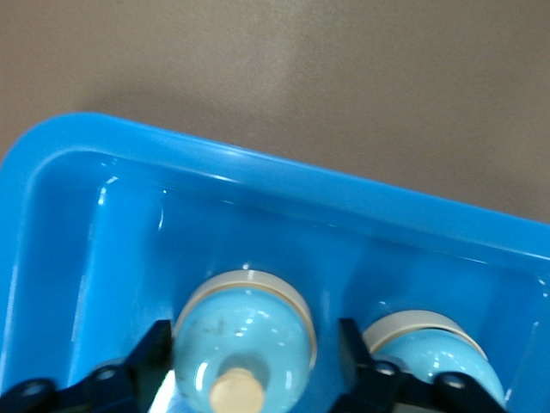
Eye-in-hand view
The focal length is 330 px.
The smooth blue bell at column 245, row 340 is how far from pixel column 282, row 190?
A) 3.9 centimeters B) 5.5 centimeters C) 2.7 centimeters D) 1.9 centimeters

B

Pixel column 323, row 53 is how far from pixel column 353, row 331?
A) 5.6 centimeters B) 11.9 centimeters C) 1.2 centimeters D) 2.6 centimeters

B

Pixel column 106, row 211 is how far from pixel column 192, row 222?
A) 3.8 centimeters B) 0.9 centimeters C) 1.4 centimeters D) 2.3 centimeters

A

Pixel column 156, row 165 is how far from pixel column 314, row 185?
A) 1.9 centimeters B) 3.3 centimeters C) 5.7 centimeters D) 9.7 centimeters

C

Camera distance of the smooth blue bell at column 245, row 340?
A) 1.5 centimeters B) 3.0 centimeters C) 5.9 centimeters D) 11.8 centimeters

D

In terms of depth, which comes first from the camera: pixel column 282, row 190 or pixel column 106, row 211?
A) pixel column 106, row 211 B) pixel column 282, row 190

B

